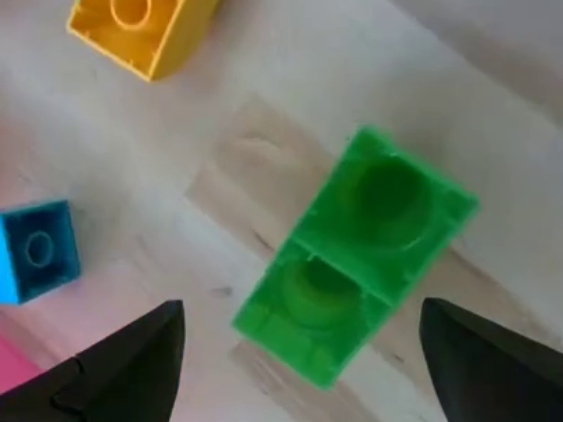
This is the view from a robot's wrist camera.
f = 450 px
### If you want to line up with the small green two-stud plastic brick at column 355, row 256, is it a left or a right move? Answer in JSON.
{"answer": "right"}

